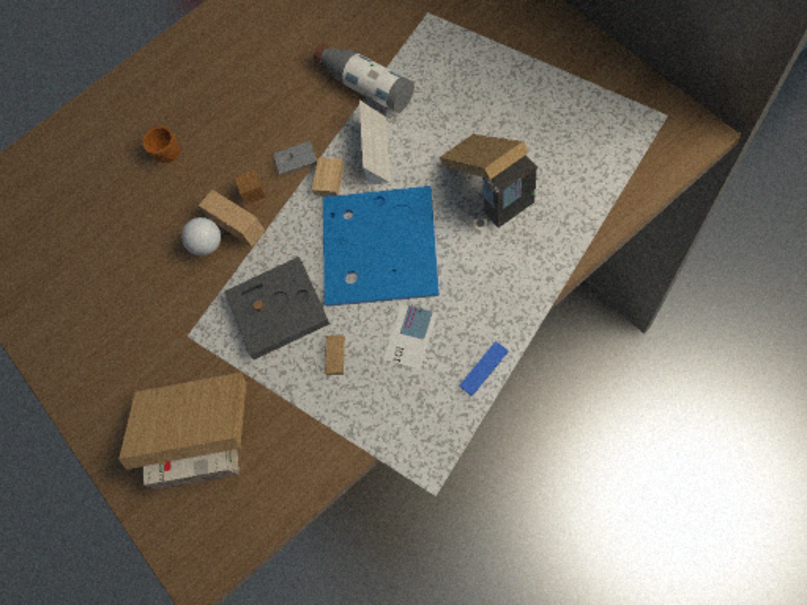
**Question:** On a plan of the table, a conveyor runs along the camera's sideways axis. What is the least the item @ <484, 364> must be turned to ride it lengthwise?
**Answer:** about 50 deg

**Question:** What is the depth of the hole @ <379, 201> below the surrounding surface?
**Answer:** about 7 mm

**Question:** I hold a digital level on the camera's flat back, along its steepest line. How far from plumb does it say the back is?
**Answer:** about 68 deg

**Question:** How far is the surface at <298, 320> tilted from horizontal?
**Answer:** about 1 deg

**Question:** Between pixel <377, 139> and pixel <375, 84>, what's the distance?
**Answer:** about 86 mm

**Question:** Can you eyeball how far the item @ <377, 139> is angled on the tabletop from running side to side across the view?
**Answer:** about 86 deg

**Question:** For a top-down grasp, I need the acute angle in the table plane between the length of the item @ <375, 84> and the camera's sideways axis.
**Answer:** about 36 deg

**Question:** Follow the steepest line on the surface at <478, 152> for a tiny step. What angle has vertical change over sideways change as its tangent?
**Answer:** about 46 deg

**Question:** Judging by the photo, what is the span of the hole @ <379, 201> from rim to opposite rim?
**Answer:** about 19 mm

